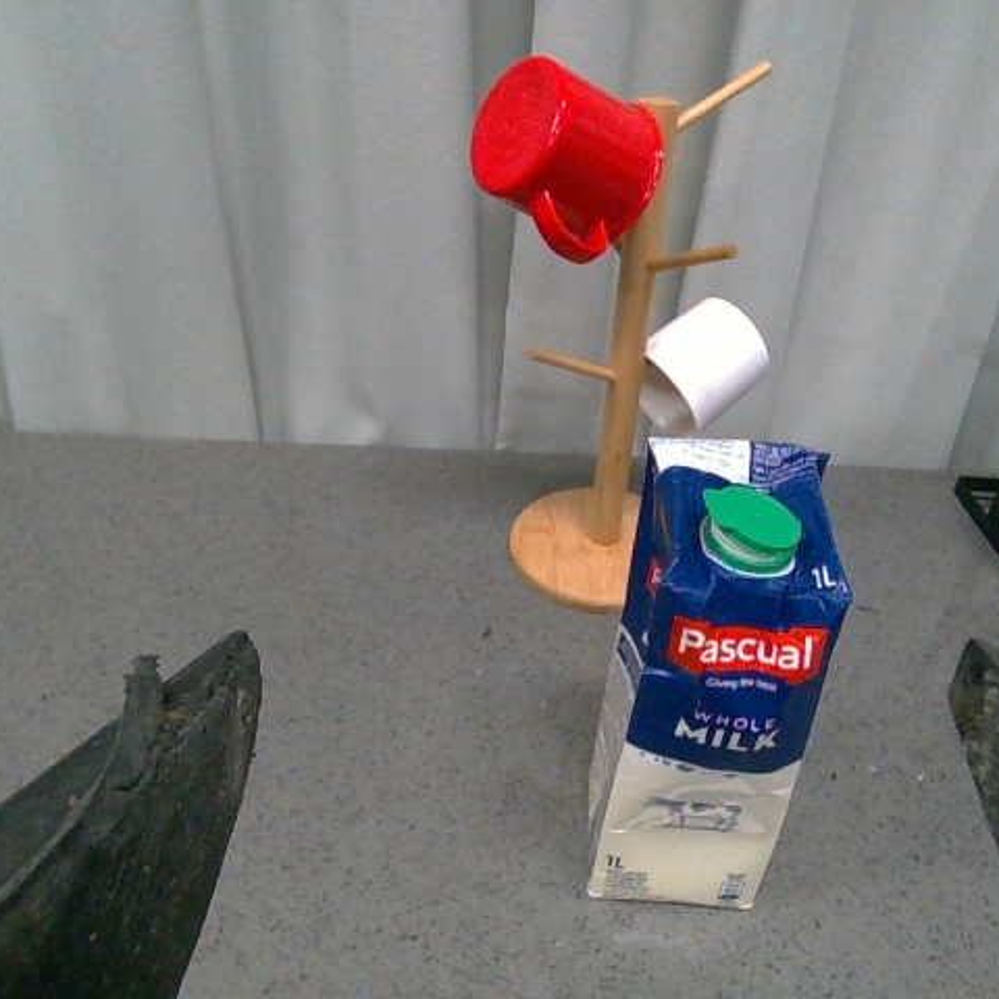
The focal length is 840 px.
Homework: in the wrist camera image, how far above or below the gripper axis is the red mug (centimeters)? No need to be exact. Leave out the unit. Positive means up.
+2
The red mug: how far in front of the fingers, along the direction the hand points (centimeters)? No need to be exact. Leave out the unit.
33
